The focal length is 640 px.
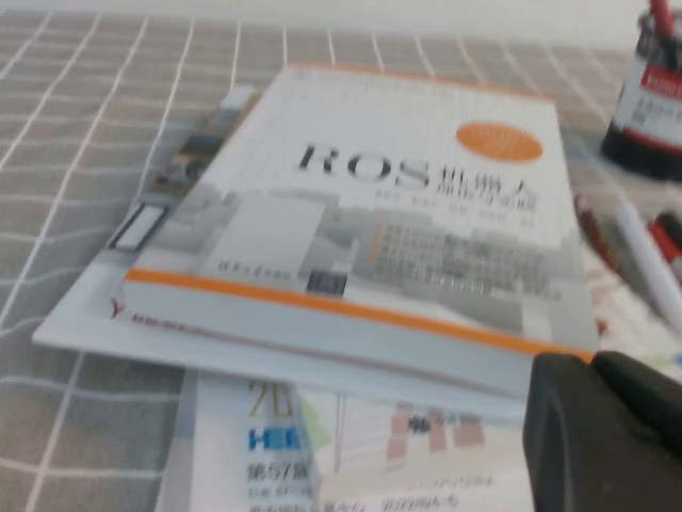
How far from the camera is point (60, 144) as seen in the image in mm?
464

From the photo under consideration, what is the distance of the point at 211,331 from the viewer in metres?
0.263

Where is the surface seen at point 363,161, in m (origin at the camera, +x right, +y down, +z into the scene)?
(0.016, -0.056, 0.350)

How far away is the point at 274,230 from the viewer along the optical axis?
291 millimetres

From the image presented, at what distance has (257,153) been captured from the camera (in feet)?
1.147

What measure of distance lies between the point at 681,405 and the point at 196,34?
0.666 metres

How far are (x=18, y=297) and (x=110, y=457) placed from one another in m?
0.118

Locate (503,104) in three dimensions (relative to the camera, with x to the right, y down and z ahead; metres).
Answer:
(0.112, -0.107, 0.431)

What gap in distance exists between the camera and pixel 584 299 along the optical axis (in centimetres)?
27.3

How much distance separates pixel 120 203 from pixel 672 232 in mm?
351

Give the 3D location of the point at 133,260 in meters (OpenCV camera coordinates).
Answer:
(-0.095, -0.002, 0.307)

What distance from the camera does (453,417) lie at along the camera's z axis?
25.1 centimetres

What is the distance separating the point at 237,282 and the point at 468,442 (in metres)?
0.109

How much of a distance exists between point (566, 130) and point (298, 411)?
40.6 cm

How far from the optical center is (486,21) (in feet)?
2.424

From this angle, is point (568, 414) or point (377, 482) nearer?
point (568, 414)

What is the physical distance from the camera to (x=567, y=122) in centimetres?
56.9

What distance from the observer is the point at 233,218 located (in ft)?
0.975

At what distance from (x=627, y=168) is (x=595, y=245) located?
0.124 meters

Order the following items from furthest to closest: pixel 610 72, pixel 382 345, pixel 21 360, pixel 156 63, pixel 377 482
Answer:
pixel 610 72, pixel 156 63, pixel 21 360, pixel 382 345, pixel 377 482

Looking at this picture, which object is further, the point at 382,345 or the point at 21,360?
the point at 21,360

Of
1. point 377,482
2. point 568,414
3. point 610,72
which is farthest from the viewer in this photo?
point 610,72
